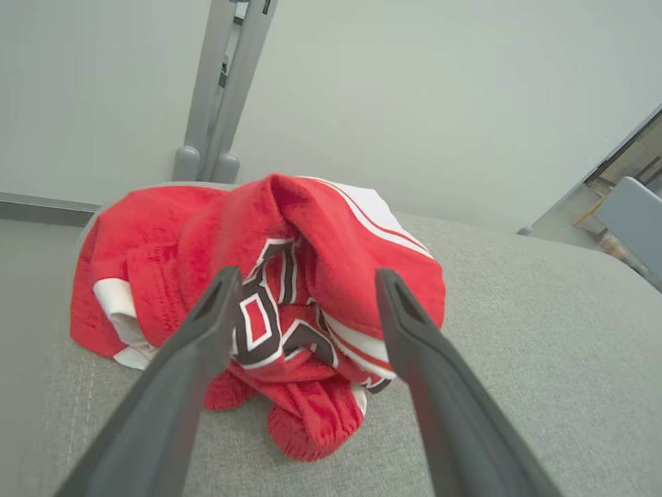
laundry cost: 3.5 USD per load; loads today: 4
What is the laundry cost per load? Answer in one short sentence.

The laundry cost is 3.5 USD per load.

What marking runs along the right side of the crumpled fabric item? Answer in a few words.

White stripes on red

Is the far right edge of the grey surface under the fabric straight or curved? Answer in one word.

Curved

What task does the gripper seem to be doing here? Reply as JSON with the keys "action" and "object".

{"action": "reaching to grasp", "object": "crumpled red cloth item"}

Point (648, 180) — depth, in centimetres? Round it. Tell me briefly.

Estimated at 290 centimeters.

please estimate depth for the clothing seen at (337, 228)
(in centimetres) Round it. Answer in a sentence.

Its depth is about 13 centimeters.

